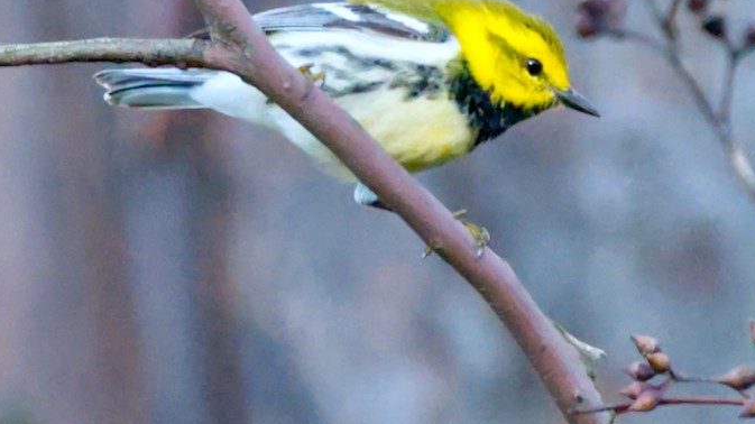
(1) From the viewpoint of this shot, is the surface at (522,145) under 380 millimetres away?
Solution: Nope.
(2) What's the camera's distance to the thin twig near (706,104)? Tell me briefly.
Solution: Looks like 511 millimetres.
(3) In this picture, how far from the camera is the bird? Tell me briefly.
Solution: About 582 millimetres.
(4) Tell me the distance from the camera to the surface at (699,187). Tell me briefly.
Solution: 749 millimetres, roughly.
